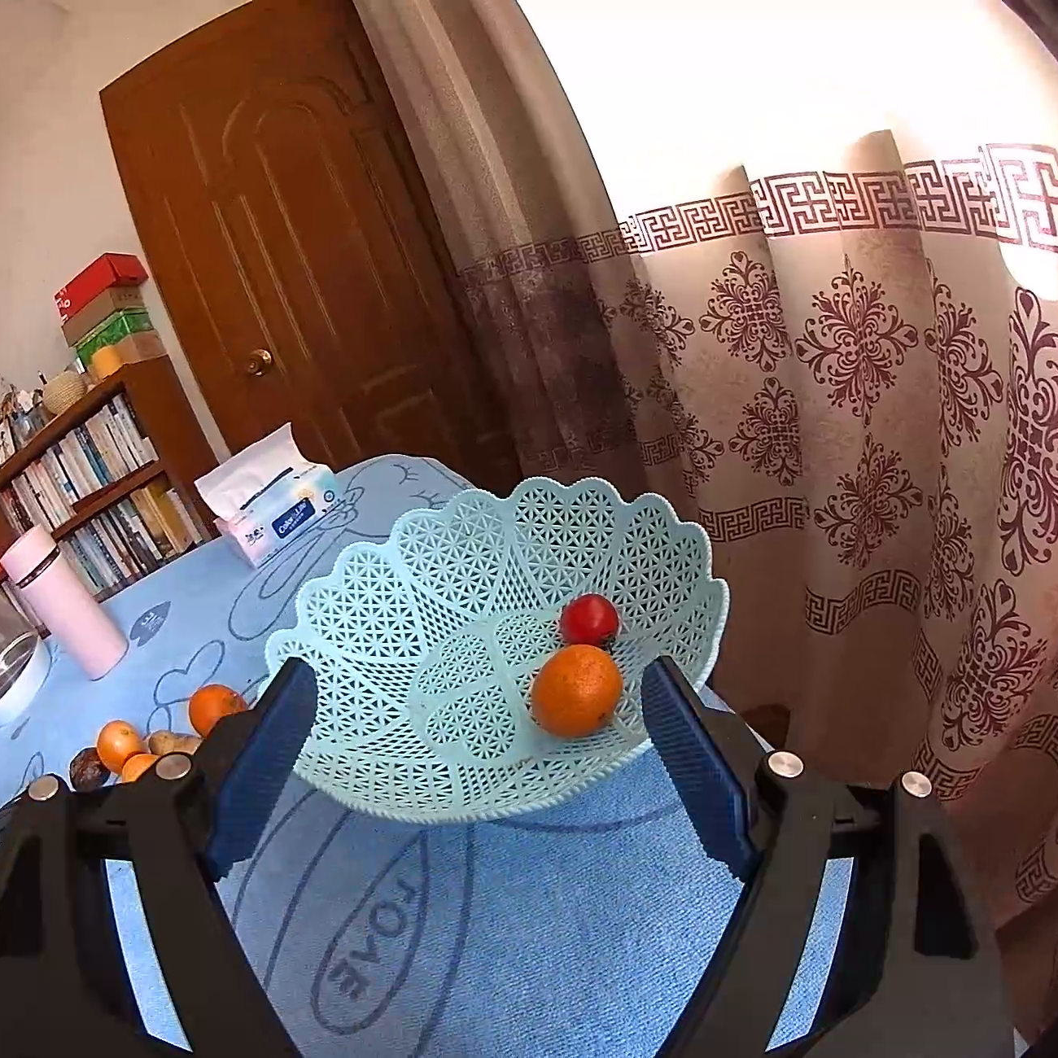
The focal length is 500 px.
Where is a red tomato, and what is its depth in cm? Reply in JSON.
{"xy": [591, 618], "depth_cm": 23.4}
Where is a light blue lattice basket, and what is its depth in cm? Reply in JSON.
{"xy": [428, 633], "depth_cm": 28.9}
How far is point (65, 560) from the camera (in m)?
0.373
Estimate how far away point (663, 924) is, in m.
0.115
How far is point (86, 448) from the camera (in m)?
1.074
